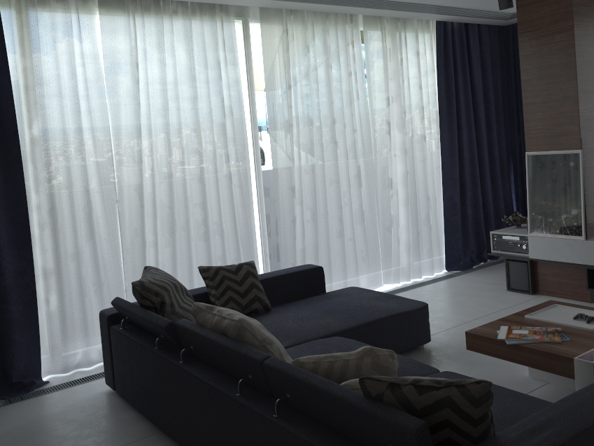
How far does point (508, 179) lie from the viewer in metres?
6.83

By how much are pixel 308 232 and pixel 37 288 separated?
219 centimetres

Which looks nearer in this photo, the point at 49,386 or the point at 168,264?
the point at 49,386

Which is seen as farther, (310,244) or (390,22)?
(390,22)

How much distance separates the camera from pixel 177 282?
379cm

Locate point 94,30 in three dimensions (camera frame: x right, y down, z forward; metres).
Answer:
(-1.41, -1.34, 4.25)

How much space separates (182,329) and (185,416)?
390 mm

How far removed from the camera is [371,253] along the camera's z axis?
5775mm

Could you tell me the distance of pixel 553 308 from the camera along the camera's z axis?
363 centimetres

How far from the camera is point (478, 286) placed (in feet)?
18.6

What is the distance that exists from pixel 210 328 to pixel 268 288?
1.53 m

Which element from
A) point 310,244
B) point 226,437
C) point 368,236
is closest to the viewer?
point 226,437

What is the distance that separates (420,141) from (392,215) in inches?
32.3

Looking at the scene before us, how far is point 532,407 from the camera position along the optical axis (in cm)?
247

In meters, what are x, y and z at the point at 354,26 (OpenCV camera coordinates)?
(0.52, -1.79, 5.50)

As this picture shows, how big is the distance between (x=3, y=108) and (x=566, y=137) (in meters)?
4.08

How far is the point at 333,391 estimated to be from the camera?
2.09 m

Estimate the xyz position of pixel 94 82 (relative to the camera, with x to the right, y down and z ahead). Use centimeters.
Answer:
(-141, -98, 428)

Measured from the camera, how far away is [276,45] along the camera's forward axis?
200 inches

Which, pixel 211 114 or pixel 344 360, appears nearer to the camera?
pixel 344 360

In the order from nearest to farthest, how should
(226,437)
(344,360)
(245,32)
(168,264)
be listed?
1. (344,360)
2. (226,437)
3. (168,264)
4. (245,32)

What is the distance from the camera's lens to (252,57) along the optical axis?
5.17 meters

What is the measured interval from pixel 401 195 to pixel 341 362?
12.5 feet
